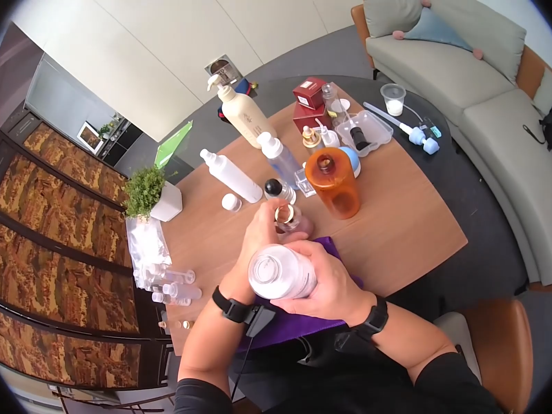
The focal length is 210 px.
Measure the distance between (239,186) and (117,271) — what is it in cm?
129.4

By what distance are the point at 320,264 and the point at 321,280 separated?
0.072 ft

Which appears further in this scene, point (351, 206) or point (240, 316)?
point (351, 206)

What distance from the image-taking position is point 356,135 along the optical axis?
41.2 cm

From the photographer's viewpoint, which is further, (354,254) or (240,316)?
(354,254)

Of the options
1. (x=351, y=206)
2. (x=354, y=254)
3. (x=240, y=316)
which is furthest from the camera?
(x=351, y=206)

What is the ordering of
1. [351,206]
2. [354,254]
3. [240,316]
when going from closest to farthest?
[240,316], [354,254], [351,206]

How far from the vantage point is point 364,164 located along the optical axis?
41.1 cm

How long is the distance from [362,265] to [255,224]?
0.649 ft

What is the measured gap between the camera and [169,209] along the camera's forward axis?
0.62 m

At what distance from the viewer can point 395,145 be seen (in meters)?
0.39

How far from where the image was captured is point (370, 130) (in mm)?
411

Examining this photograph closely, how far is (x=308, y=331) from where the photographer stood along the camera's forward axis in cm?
33.7

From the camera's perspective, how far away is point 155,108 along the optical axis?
204.9 centimetres

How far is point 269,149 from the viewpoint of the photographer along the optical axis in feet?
1.18

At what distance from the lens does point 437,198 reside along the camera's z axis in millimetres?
311

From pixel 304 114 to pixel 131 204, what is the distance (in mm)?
534

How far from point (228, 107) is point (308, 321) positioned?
0.47 metres

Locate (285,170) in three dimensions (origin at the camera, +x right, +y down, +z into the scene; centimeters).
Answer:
(2.0, -7.2, 42.0)

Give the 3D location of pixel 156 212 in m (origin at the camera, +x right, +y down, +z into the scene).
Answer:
(-0.391, 0.020, 0.619)

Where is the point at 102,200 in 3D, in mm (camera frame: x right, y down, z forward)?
(-1285, -43, 1174)

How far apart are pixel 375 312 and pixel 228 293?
8.91 inches
